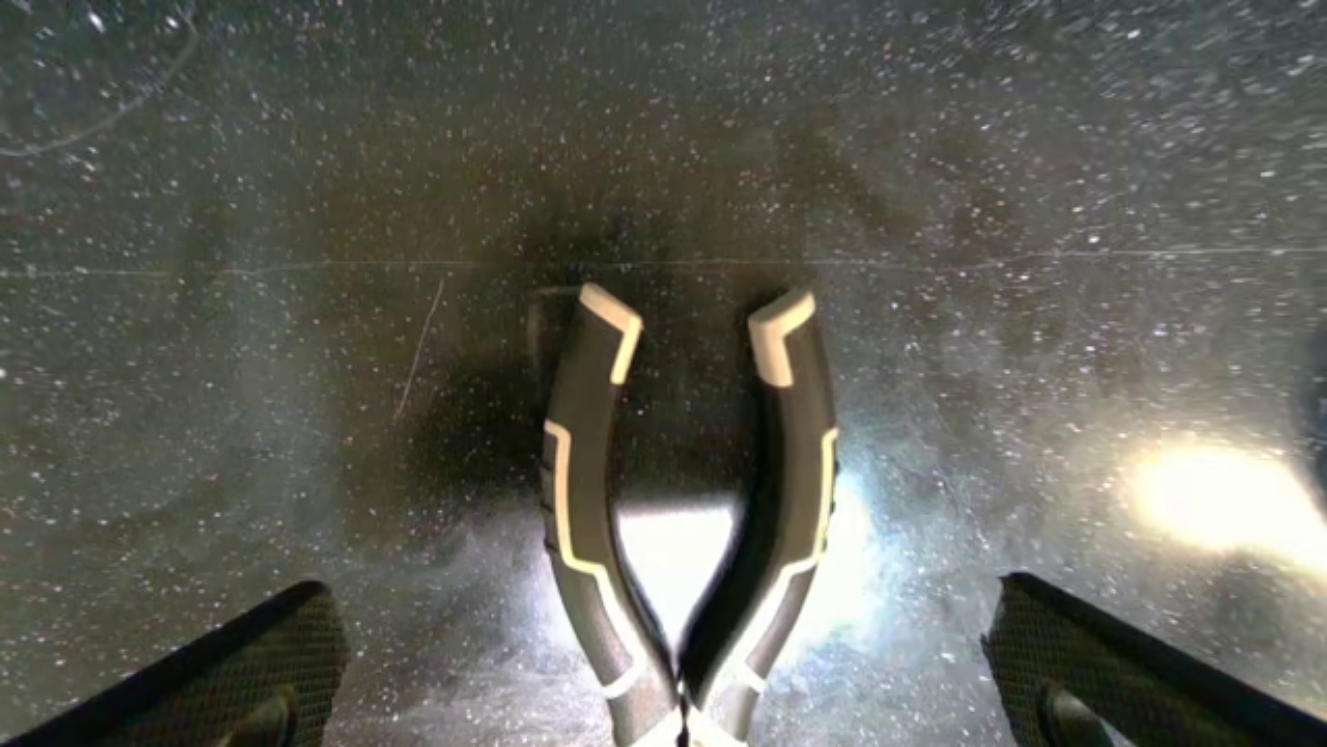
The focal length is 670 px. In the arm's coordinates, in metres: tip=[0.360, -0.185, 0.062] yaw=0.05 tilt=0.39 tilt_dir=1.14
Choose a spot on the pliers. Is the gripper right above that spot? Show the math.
Pliers: at (679, 704)
Spot straight below the gripper: (625, 520)
Error right in the image ≈ 0.010 m
Error up in the image ≈ -0.036 m
Image right, in the arm's axes = (cos(yaw), sin(yaw)) = (cos(0.05), sin(0.05)) = (0.999, 0.050)
Image up, in the arm's axes = (-sin(yaw), cos(yaw)) = (-0.050, 0.999)
Move = error right × image right + error up × image up = 0.010 × (0.999, 0.050) + (-0.036) × (-0.050, 0.999) = (0.012, -0.035) m
Goal = tip + move = (0.360, -0.185) + (0.012, -0.035) = (0.372, -0.220) m
Length of the move = √(0.012² + (-0.035)²) = 0.037 m
Lined up (within 0.02 m)? 0.037 ≥ 0.02, so no
